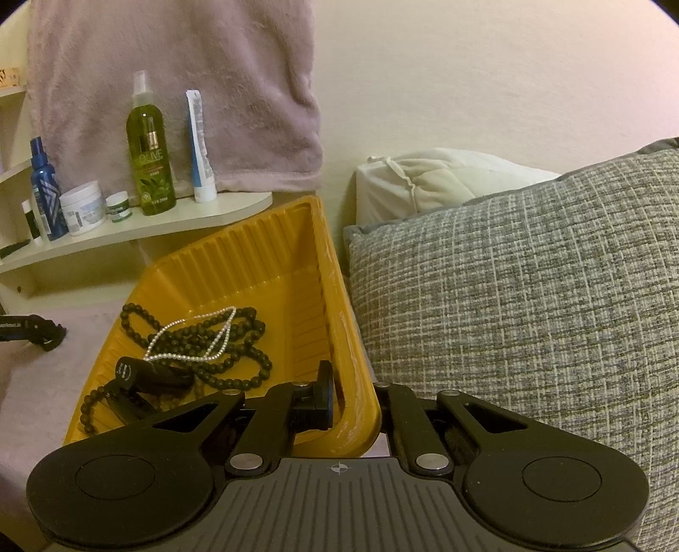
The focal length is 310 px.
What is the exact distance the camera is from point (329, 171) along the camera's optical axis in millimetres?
411

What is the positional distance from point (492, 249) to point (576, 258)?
63 millimetres

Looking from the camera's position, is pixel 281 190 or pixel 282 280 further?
pixel 281 190

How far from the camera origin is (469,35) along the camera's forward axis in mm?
307

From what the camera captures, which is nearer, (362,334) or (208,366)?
(208,366)

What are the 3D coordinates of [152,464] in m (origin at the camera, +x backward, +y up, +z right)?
(-0.050, -0.034, -0.039)

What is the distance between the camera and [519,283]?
185mm

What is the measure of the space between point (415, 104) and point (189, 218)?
0.321m

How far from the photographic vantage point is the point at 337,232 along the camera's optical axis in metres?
0.463

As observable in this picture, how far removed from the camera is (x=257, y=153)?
1.114ft

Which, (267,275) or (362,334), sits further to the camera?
(267,275)

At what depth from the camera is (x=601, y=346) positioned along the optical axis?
13.8 centimetres

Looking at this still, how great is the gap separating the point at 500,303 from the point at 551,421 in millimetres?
82

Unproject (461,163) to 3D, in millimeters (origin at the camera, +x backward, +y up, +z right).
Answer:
(-301, 140, 128)

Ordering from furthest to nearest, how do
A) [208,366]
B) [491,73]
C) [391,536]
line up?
[491,73] > [208,366] > [391,536]

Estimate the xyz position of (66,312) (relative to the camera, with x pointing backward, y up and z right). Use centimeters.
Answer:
(-31.4, -2.2, -37.1)

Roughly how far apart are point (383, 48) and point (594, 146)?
434 millimetres

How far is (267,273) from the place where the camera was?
1.044 feet

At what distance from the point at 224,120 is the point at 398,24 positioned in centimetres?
25.7

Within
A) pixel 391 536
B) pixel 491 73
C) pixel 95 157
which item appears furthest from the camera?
pixel 491 73

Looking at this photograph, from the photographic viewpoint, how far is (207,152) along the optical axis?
0.327 metres

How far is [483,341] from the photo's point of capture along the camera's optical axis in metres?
0.191

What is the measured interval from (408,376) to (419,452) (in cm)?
16.9
